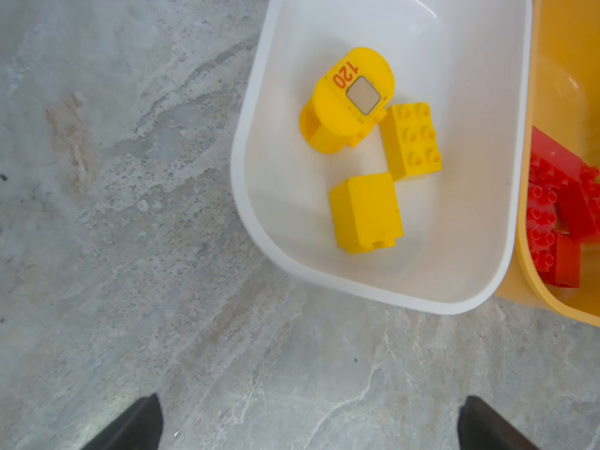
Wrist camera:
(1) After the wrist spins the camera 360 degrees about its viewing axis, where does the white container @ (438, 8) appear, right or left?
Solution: right
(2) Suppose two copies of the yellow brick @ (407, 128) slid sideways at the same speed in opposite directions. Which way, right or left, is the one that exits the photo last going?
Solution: left
